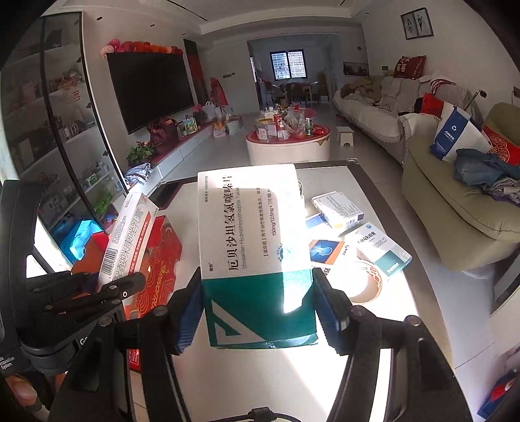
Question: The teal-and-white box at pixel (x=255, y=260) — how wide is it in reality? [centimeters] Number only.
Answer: 5.8

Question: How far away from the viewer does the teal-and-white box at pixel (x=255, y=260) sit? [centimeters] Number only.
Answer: 10.3

